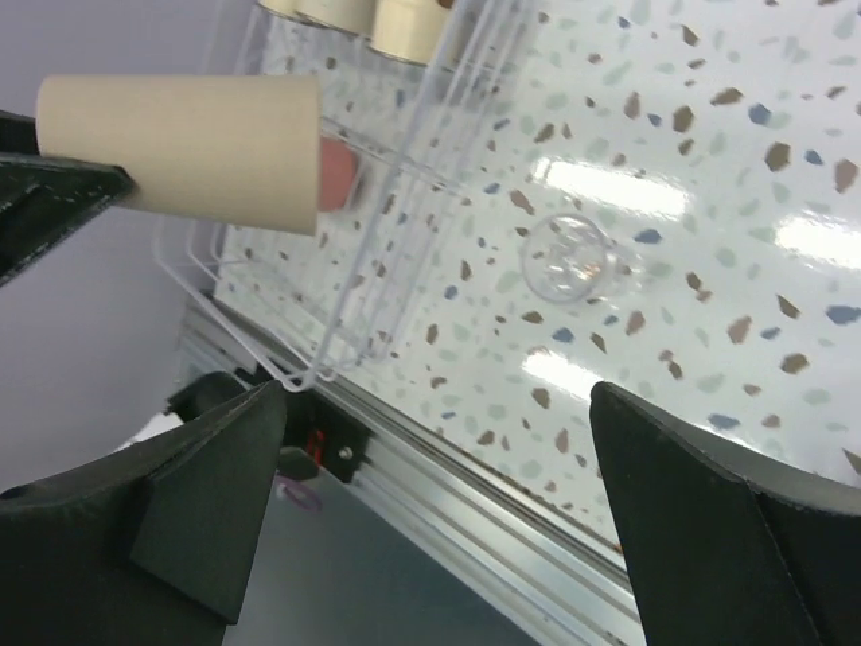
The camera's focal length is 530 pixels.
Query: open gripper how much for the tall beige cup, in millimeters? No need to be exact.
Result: roughly 66 millimeters
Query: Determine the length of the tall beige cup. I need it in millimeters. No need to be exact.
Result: About 129 millimeters, I think.
